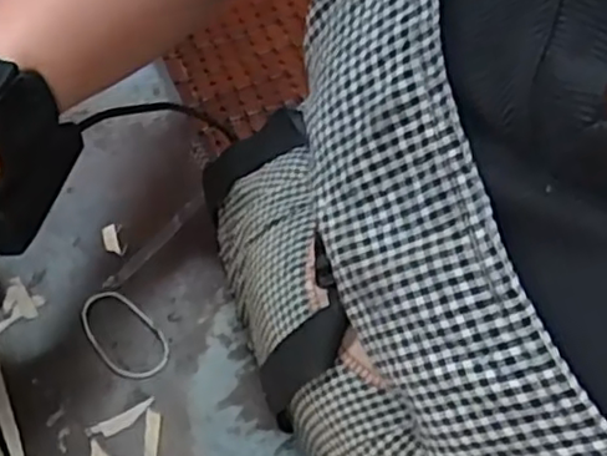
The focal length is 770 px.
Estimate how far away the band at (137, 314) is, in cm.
46.0
